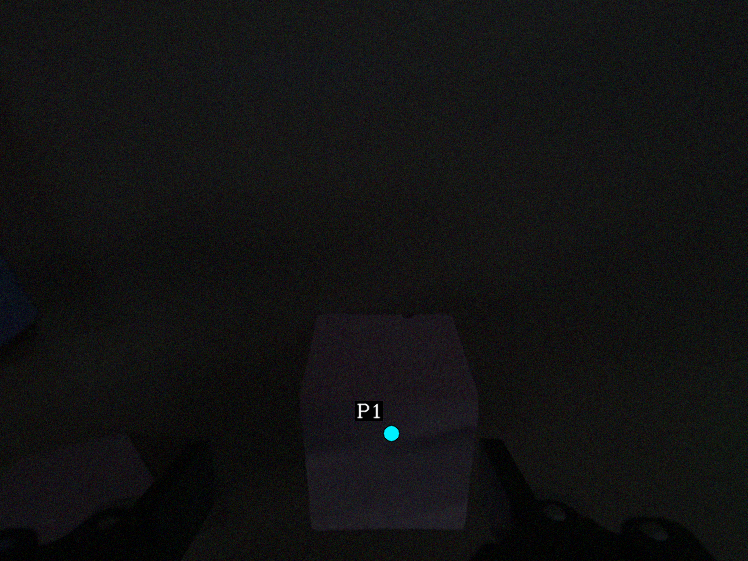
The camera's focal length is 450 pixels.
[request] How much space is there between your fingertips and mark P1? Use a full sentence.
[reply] From the end effector fingertips to mark P1 it is 0.024 m.
